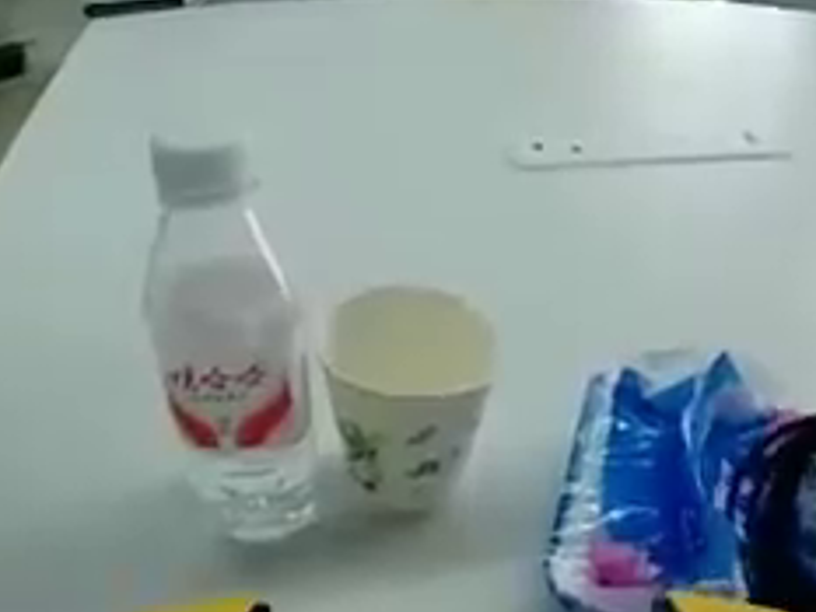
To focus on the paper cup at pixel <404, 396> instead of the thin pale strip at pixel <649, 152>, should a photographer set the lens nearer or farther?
Nearer.
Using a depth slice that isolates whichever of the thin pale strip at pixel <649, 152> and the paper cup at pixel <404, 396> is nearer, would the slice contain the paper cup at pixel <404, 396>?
Yes.
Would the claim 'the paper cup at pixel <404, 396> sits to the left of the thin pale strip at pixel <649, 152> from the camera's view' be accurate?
Yes.
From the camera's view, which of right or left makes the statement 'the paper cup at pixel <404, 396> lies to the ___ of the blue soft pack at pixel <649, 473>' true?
Left.
